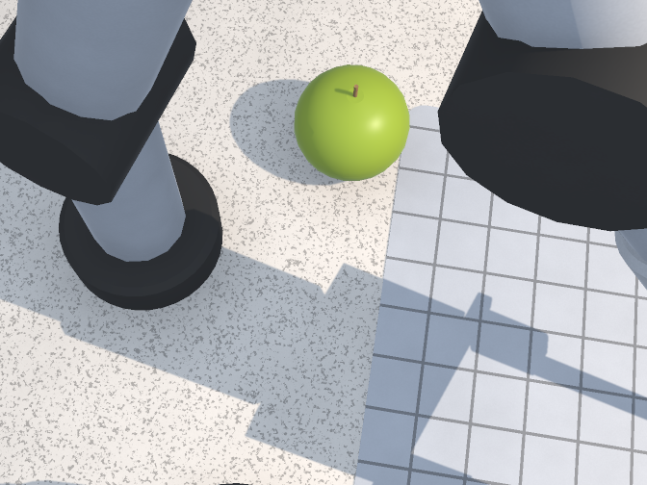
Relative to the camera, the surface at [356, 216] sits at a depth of 547 millimetres.
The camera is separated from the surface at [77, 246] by 497 millimetres.
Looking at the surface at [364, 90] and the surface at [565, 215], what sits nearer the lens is the surface at [565, 215].
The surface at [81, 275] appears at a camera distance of 494 millimetres.
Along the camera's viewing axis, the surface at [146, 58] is 292 millimetres out.
